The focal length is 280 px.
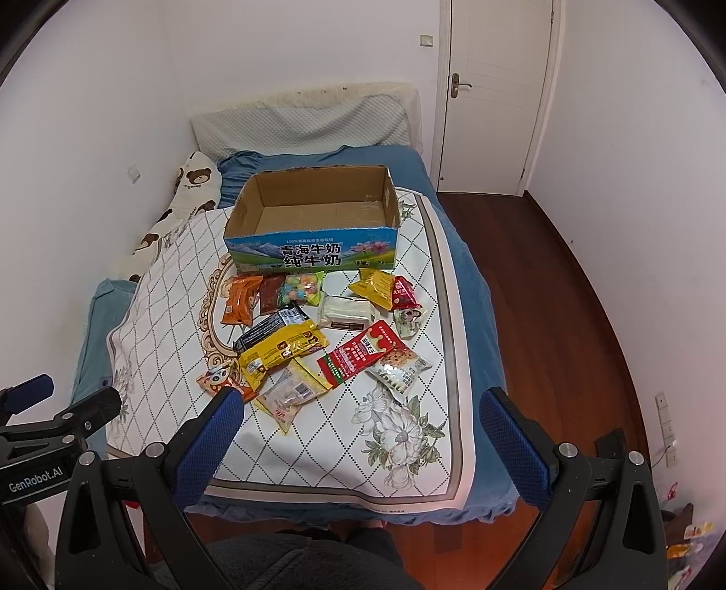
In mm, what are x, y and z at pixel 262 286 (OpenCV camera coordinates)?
(-170, -15, 461)

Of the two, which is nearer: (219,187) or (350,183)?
(350,183)

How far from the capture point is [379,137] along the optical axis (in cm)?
150.1

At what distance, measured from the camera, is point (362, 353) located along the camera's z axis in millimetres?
372

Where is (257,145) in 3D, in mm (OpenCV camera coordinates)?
(-618, -891, 1442)

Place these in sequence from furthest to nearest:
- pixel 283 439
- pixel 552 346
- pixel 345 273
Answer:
pixel 552 346 → pixel 345 273 → pixel 283 439

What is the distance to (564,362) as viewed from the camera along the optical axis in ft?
3.503

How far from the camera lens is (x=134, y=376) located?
14.62 inches

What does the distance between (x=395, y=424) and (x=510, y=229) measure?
5.694 feet

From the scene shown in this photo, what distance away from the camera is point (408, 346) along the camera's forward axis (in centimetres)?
39.9

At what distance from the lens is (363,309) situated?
0.406 metres

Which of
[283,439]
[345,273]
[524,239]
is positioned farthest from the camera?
[524,239]

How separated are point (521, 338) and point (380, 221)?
0.990 m

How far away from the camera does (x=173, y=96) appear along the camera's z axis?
1025 millimetres

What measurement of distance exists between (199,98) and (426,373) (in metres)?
1.826

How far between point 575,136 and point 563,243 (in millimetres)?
737

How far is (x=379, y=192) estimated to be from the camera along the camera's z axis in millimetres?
604

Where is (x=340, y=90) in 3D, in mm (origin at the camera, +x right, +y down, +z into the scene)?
(-123, -1154, 1298)

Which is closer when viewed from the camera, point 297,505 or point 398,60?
point 297,505

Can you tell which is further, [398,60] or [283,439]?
[398,60]

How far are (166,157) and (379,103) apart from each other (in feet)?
3.948

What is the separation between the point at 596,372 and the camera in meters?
1.017

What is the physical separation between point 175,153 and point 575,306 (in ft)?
7.767
